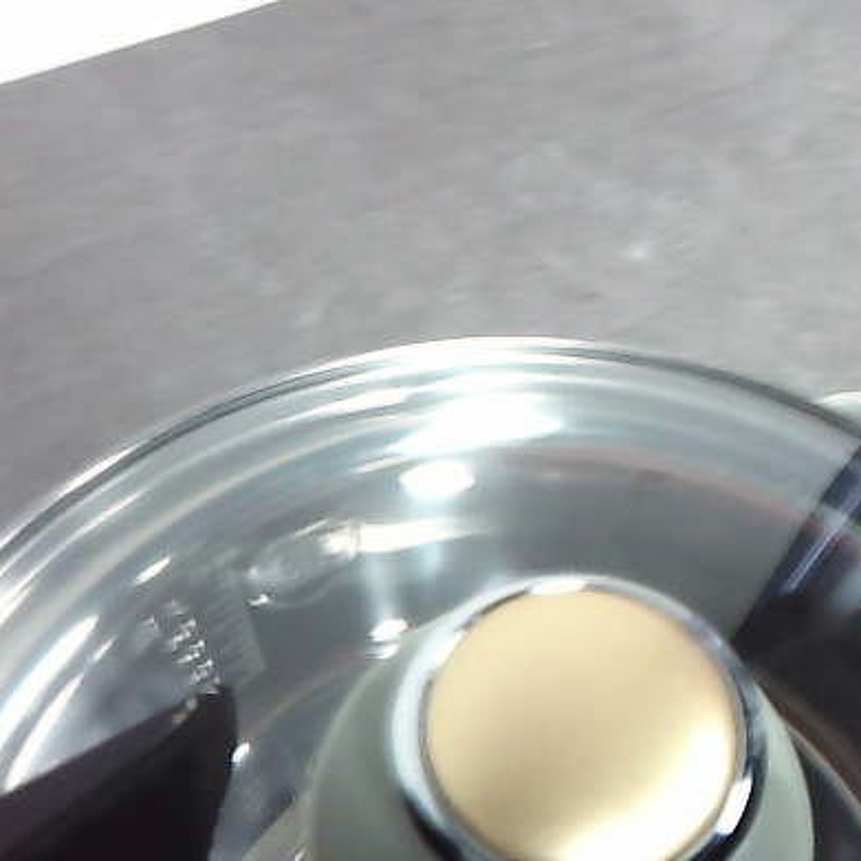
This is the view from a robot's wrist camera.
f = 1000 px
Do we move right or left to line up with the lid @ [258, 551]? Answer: left
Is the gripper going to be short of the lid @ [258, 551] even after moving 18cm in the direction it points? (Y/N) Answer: N
